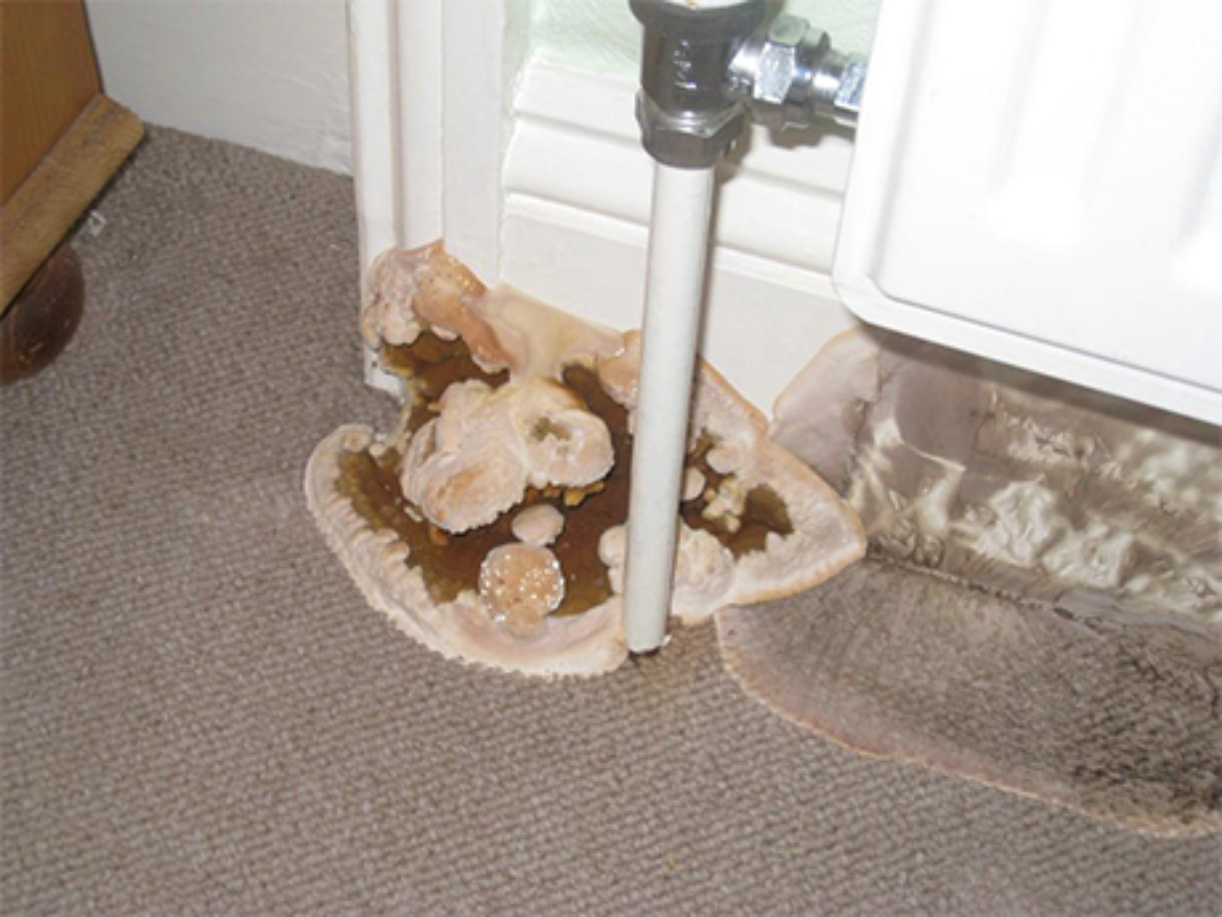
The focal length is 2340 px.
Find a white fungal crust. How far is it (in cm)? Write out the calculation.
Position in the image: (556, 463)
Edges: (338, 431), (838, 570)
Apparent span = √((838 − 338)² + (570 − 431)²) = 519 px
Real span ≈ 16.7 cm
Depth = focal length × real span ÷ apparent span = 2340 × 16.7 ÷ 519 = 75.3 cm
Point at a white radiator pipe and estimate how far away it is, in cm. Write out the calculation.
Position in the image: (662, 397)
Edges: (641, 652), (684, 168)
Apparent span = √((684 − 641)² + (652 − 168)²) = 486 px
Real span ≈ 13.9 cm
Depth = focal length × real span ÷ apparent span = 2340 × 13.9 ÷ 486 = 66.9 cm
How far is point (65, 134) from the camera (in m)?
0.81
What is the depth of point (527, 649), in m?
0.74
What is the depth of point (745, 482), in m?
0.77
